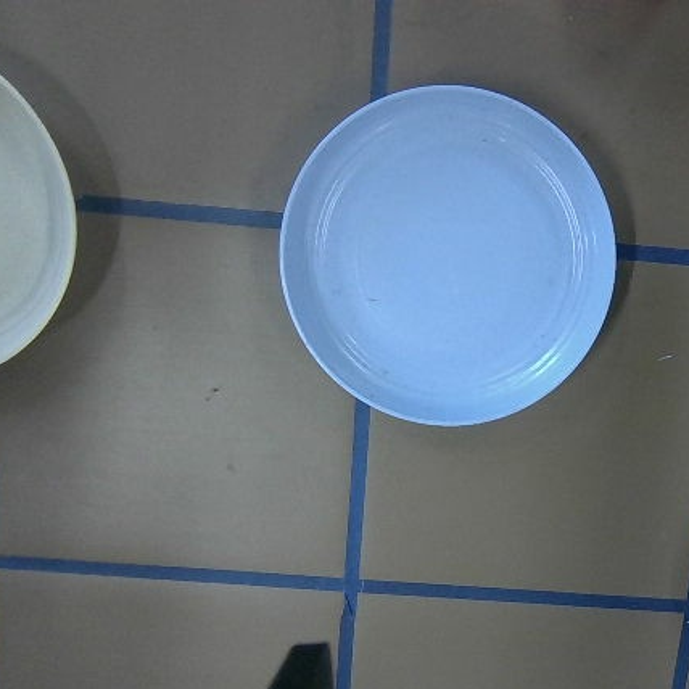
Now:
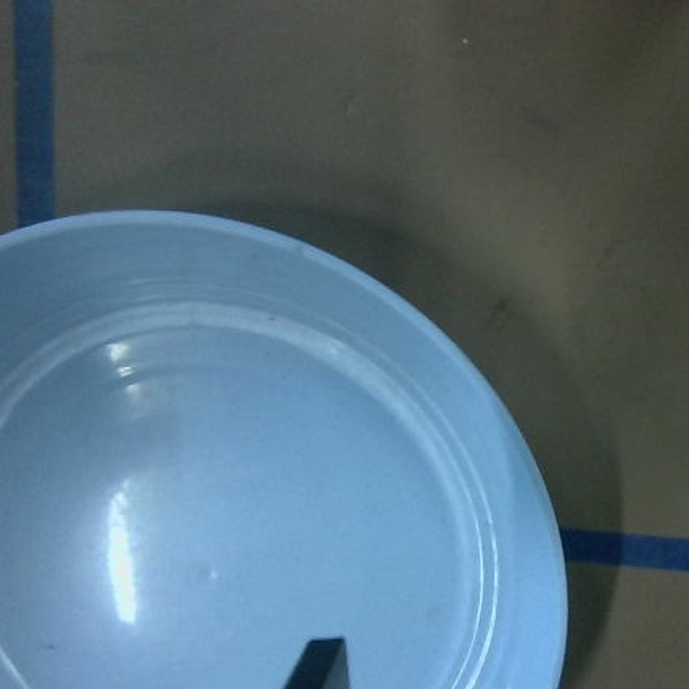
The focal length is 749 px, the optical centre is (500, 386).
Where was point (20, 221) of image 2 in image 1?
[370, 96]
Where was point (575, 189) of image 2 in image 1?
[616, 83]
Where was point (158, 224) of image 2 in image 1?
[449, 92]
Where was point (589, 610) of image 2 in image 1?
[620, 283]
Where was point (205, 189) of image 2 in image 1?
[455, 82]
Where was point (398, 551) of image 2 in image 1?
[536, 250]
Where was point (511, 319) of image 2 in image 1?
[587, 142]
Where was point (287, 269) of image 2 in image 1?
[499, 113]
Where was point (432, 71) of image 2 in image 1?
[555, 31]
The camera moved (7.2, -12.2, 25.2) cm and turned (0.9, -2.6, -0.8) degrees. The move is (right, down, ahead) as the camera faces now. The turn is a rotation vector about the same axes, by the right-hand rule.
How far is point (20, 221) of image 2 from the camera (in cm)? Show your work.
Same point in image 1: (370, 96)
Lens distortion: small
With the camera's turn undone = (370, 96) rotated by (-0.9, 2.6, 0.8) degrees = (409, 110)
Disparity in x = 409 - 20 = 389 px
Pixels from centre = 409 - 500 = -91 px
Depth = (focal length × move right - pixels from centre × move ahead) / disparity = (749 × 7.2 - (-91) × 25.2) / 389 = (5392.8 - (-2293.2)) / 389 = 7686 / 389 = 19.8 cm
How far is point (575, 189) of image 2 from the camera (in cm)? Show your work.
Same point in image 1: (616, 83)
Lens distortion: small
With the camera's turn undone = (616, 83) rotated by (-0.9, 2.6, 0.8) degrees = (654, 96)
Disparity in y = 96 - 189 = -93 px
Pixels from centre = 96 - 386 = -290 px
Depth = (focal length × move down - pixels from centre × move ahead) / disparity = (749 × (-12.2) - (-290) × 25.2) / (-93) = (-9137.8 - (-7308)) / (-93) = -1829.8 / (-93) = 19.7 cm
